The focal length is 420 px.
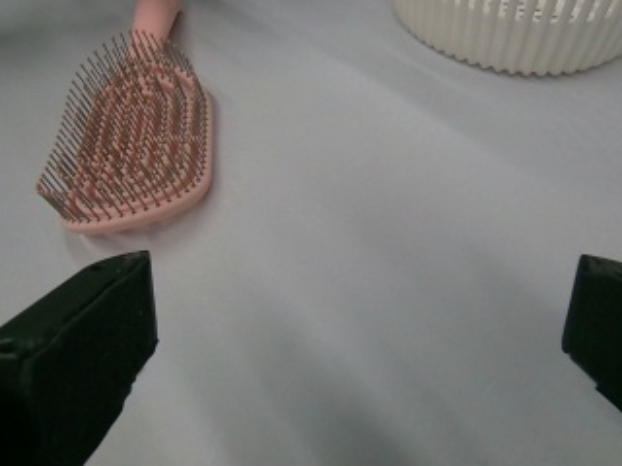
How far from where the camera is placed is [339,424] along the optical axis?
0.444ft

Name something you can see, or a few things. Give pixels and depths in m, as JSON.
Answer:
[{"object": "hairbrush", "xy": [133, 136], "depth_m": 0.217}, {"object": "basket", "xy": [529, 32], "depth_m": 0.199}]

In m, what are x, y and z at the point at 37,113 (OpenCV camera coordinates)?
(-0.169, -0.074, 0.261)

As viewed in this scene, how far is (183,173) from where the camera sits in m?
0.199

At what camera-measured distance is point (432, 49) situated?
0.247m

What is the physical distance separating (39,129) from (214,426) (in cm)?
21.2

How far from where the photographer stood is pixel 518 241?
165 mm

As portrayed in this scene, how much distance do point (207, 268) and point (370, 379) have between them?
8.0cm

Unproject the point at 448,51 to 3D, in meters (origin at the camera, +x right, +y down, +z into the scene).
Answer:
(0.077, -0.102, 0.235)

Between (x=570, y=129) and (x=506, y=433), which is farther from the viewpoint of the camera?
(x=570, y=129)

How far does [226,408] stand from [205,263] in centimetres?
6.1

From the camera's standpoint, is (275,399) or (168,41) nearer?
(275,399)

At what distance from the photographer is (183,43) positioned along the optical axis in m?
0.286

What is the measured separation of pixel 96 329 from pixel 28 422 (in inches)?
0.66

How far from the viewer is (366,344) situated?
0.491 feet

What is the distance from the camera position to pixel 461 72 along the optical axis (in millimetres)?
231

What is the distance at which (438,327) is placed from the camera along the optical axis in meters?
0.150

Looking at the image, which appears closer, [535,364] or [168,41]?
[535,364]
